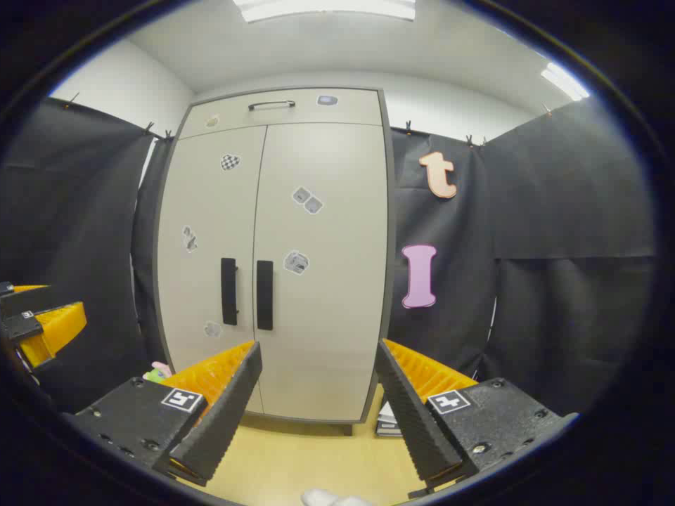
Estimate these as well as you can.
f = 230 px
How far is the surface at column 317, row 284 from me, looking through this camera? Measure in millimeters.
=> About 411 mm.
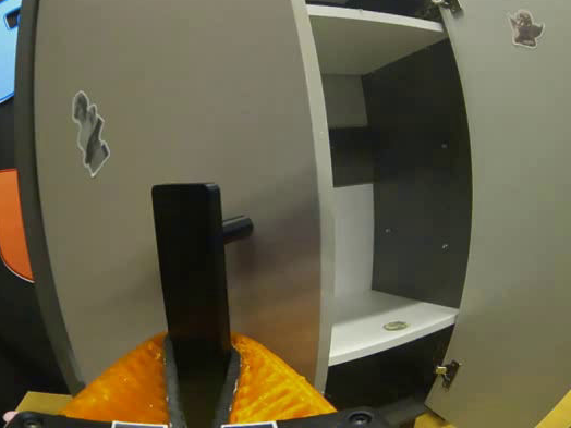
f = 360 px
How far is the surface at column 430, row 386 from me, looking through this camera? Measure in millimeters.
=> About 490 mm.
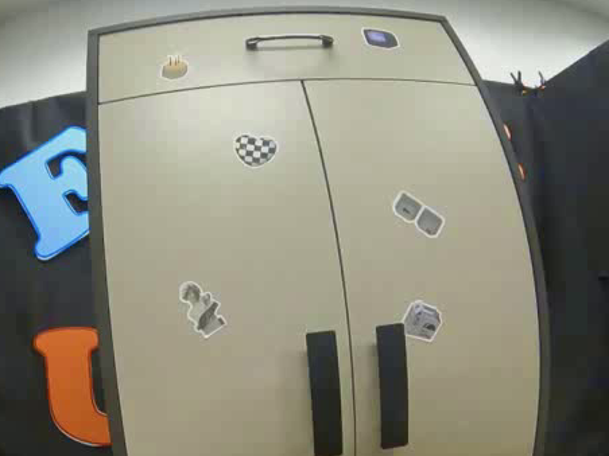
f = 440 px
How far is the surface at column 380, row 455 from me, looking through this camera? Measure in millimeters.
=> About 405 mm.
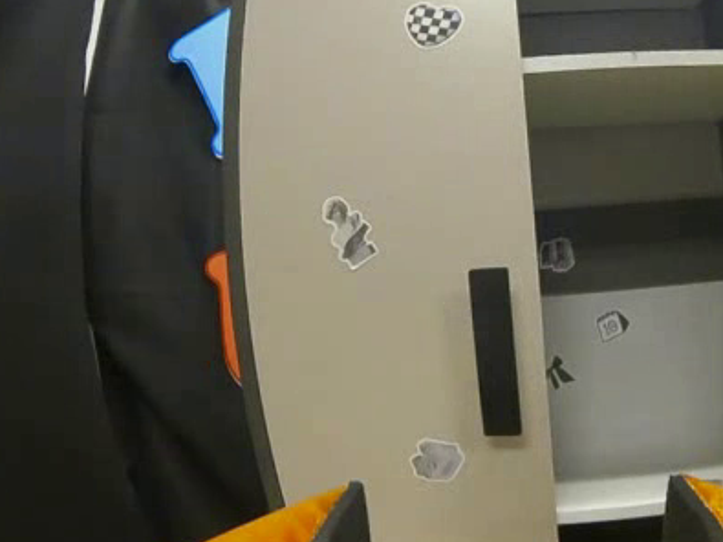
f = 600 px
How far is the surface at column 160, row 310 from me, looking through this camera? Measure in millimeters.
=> About 1043 mm.
